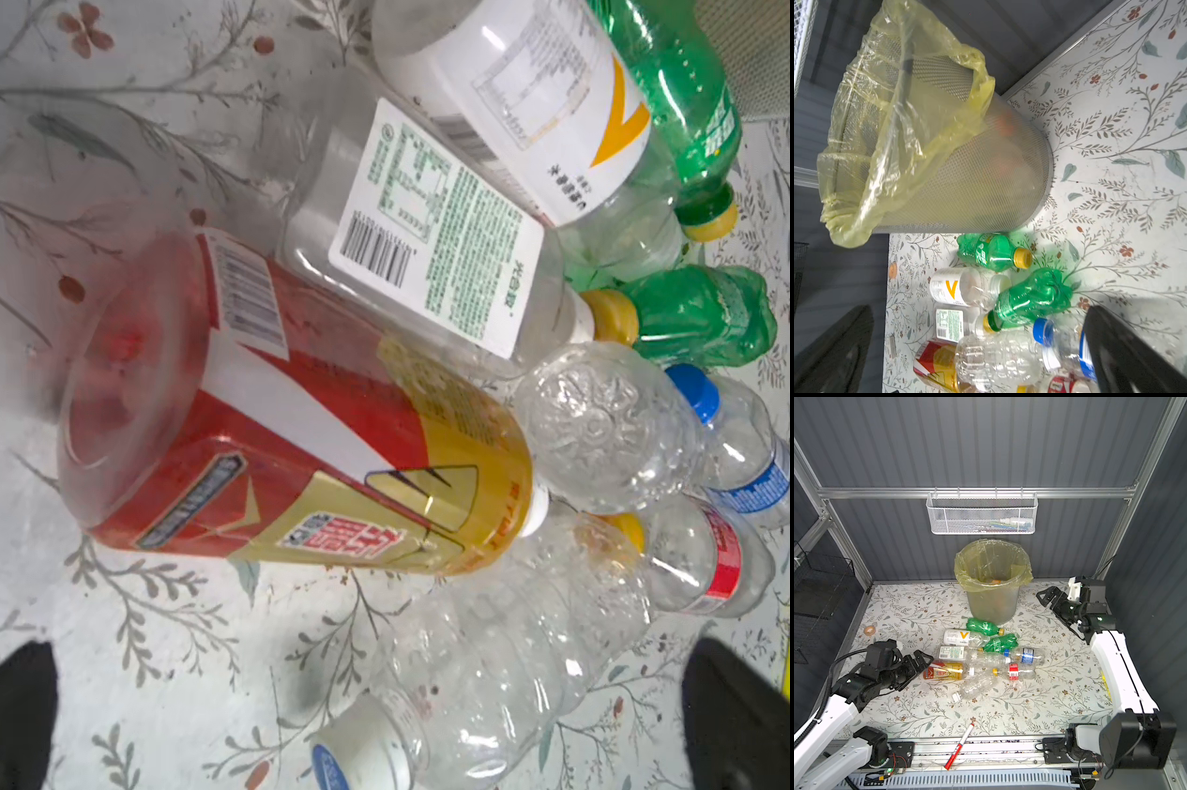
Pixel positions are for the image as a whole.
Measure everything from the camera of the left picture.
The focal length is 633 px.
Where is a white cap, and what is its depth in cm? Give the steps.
Position in the image: (370, 763)
Endpoints: (322, 789), (398, 734)
Span in the image = sqrt((398 - 322)**2 + (789 - 734)**2) = 94 px
Physical span ~ 3.0 cm
Depth = focal length * physical span / span in the image = 633 * 3.0 / 94 = 20.2 cm
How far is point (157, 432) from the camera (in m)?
0.13
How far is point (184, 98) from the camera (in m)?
0.20
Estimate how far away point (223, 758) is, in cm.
22.3
